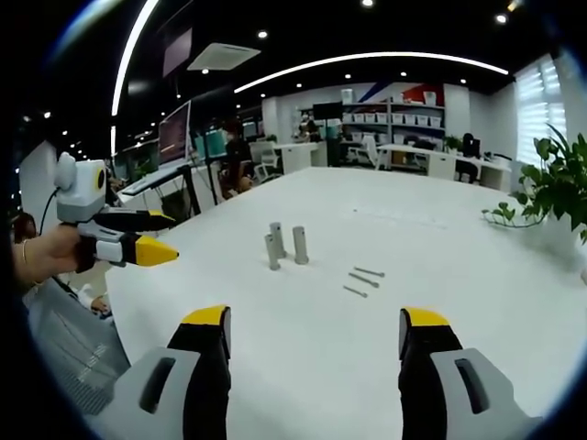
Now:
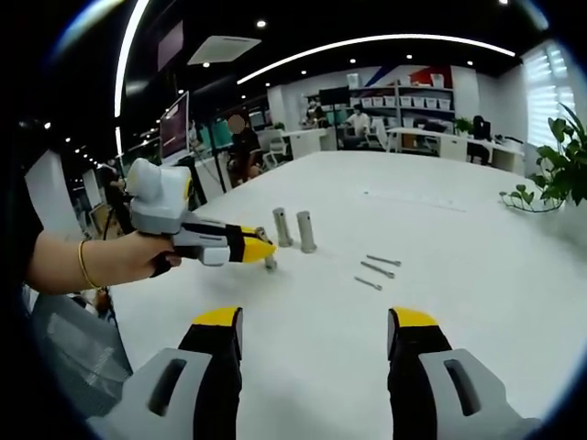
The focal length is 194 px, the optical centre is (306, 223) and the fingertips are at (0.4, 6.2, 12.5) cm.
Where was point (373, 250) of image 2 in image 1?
[360, 262]
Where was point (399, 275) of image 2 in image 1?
[383, 285]
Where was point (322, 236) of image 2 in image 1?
[314, 248]
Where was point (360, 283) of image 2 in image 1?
[348, 291]
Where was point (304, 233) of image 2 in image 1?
[298, 246]
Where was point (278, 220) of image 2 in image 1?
[275, 233]
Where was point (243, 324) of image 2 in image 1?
[231, 324]
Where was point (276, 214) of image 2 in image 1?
[273, 228]
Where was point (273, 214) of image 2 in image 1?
[270, 227]
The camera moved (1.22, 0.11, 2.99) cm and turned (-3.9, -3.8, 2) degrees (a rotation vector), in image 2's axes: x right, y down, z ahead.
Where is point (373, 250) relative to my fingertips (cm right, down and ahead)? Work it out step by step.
Same point in image 1: (360, 262)
Lens distortion: small
With the camera's turn undone = (360, 262) rotated by (3.9, 3.8, -2) degrees = (375, 247)
Shift in y = 247 - 250 = -3 px, too small to triangulate
Estimated depth ≈ 28.2 cm
Right of the camera ≈ 10.3 cm
Down from the camera ≈ 4.1 cm
From the fingertips = (right, down, depth) - fingertips = (10.3, 4.1, 28.2) - (0.4, 6.2, 12.5) = (9.9, -2.1, 15.7) cm
Is that point where the fingertips would close? no
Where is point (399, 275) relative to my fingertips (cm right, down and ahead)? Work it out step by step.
Same point in image 1: (383, 285)
Lens distortion: too large to triangulate
Estimated depth ≈ 22.9 cm
Right of the camera ≈ 12.3 cm
Down from the camera ≈ 6.8 cm
From the fingertips = (right, down, depth) - fingertips = (12.3, 6.8, 22.9) - (0.4, 6.2, 12.5) = (11.9, 0.6, 10.4) cm
Is that point where the fingertips would close? no
